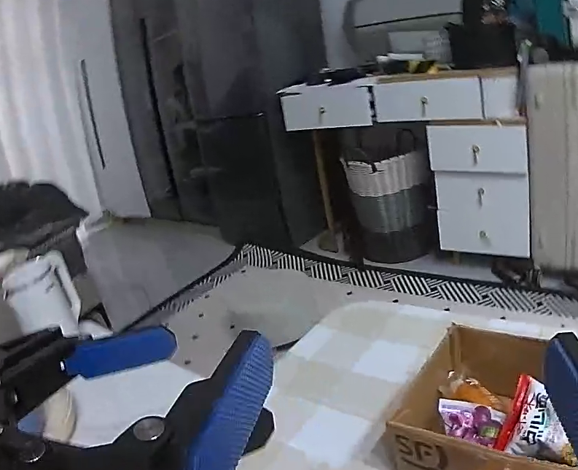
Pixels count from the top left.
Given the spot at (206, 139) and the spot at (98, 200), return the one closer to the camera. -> spot at (206, 139)
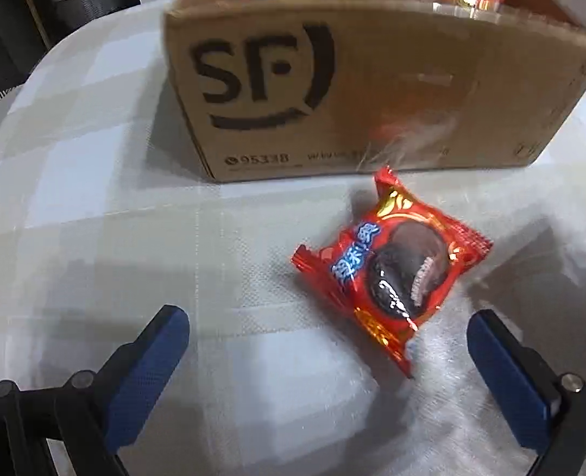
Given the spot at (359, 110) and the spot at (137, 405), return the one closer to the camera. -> spot at (137, 405)
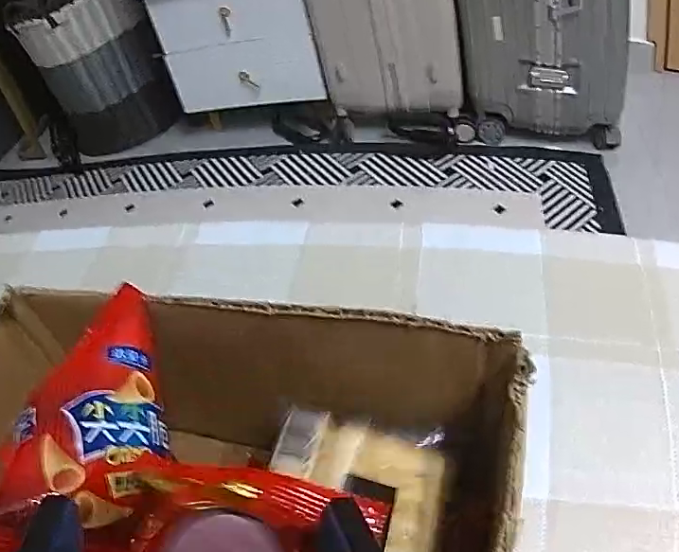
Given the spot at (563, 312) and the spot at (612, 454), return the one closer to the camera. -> spot at (612, 454)
